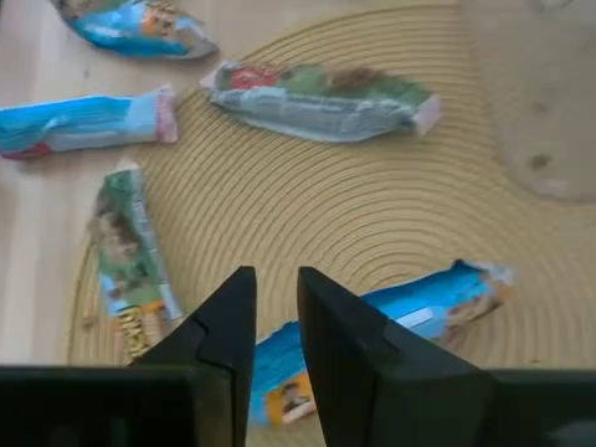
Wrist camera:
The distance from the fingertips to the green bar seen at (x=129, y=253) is 12 cm.
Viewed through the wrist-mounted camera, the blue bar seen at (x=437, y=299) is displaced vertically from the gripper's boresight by 3 cm down.
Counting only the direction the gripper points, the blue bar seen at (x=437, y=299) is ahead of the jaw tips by 4 cm.
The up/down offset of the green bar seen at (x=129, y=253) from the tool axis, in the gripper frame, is 3 cm down.
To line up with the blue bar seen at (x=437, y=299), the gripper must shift right.
